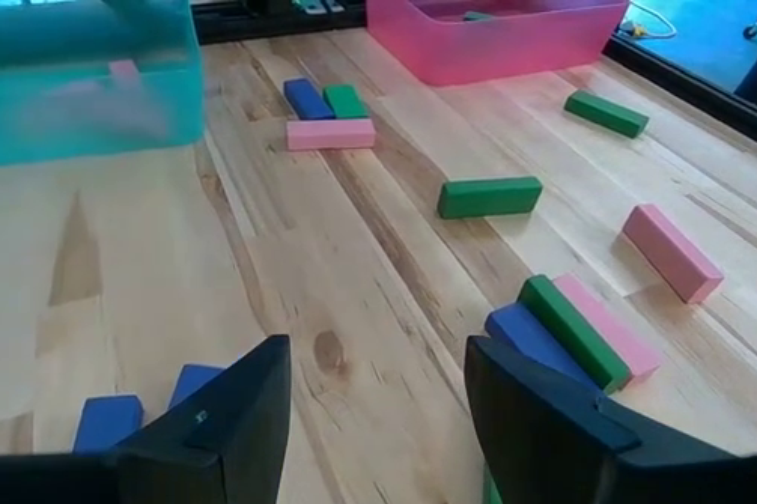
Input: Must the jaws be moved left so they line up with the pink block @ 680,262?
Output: no
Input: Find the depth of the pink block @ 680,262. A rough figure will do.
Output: about 320 millimeters
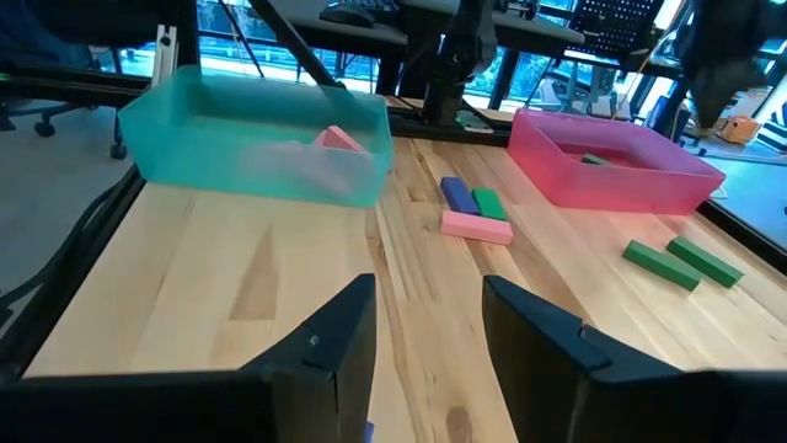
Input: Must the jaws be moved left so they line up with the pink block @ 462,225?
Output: no
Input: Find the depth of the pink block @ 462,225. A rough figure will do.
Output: about 413 millimeters
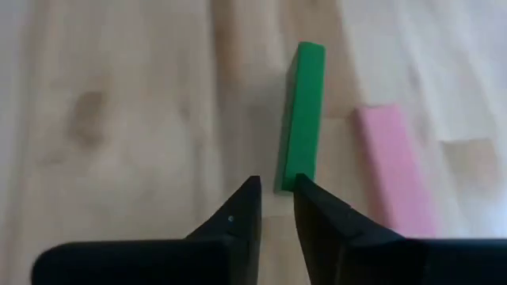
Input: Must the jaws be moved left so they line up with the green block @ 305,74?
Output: no
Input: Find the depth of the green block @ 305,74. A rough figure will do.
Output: about 122 millimeters
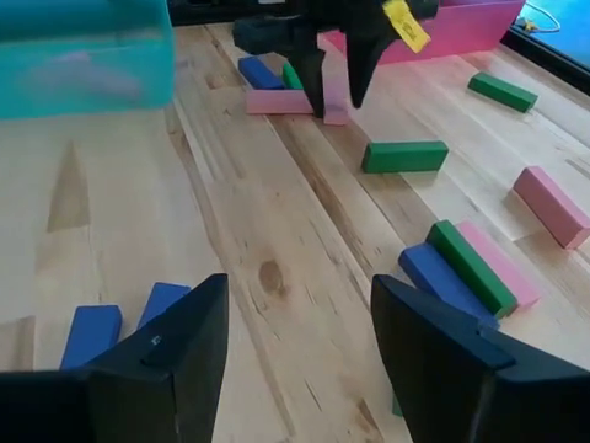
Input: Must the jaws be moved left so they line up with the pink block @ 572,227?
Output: no
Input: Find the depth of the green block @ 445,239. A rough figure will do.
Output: about 285 millimeters
